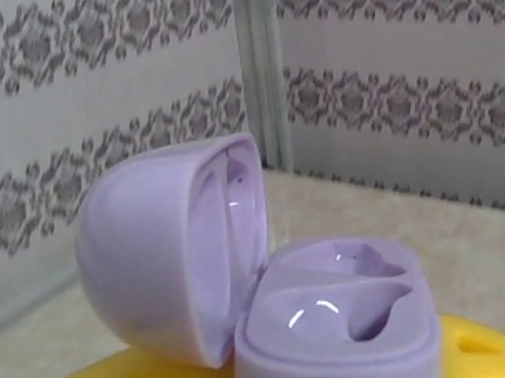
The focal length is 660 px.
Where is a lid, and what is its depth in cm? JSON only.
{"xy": [172, 228], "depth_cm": 6.4}
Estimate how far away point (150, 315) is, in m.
0.065
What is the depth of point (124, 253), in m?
0.065
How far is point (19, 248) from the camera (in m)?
0.563
